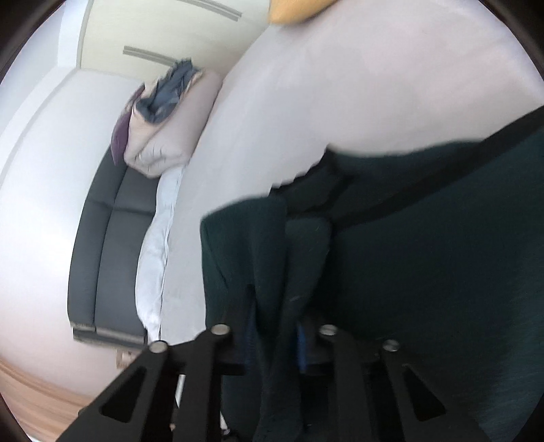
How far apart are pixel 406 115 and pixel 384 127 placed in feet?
0.076

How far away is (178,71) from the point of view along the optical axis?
2.855ft

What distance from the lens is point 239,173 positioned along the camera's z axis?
36.1 centimetres

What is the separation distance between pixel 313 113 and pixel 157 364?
266 millimetres

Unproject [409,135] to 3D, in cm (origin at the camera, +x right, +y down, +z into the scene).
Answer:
(10.0, -6.9, 11.3)

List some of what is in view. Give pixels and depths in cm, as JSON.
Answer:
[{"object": "grey sofa", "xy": [108, 245], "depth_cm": 112.2}]

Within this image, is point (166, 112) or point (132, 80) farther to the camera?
point (132, 80)

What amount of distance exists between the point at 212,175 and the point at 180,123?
0.662 metres

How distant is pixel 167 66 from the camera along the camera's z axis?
1.543 m

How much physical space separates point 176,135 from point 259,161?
0.871m

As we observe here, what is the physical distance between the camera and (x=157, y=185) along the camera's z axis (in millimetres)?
1358

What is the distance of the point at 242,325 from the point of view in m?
0.085

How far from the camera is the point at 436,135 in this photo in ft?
0.309

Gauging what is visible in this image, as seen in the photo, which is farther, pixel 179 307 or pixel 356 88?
pixel 179 307

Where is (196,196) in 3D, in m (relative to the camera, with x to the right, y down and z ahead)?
(-0.231, -0.116, 0.619)

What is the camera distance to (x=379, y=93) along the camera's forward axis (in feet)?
0.453

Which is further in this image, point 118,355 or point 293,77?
point 118,355

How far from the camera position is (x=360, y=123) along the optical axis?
6.11 inches
